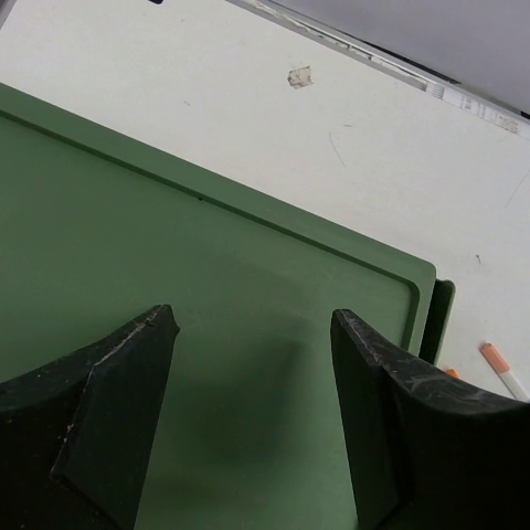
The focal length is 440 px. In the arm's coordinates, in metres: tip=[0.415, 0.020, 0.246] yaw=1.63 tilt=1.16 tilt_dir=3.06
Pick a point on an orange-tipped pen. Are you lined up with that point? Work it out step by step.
Orange-tipped pen: at (497, 364)
Spot straight below the gripper: (242, 322)
Gap right in the picture ≈ 0.312 m
Gap up in the picture ≈ -0.005 m
Picture right, in the arm's axes = (cos(yaw), sin(yaw)) = (cos(1.63), sin(1.63)) = (-0.059, 0.998)
Picture up, in the arm's axes = (-sin(yaw), cos(yaw)) = (-0.998, -0.059)
Move = gap right · picture right + gap up · picture up = 0.312 · (-0.059, 0.998) + (-0.005) · (-0.998, -0.059) = (-0.013, 0.312) m
Target = tip + move = (0.415, 0.020) + (-0.013, 0.312) = (0.402, 0.332) m
Length of the move = √((-0.013)² + 0.312²) = 0.312 m
Lined up (within 0.02 m)? 0.312 ≥ 0.02, so no
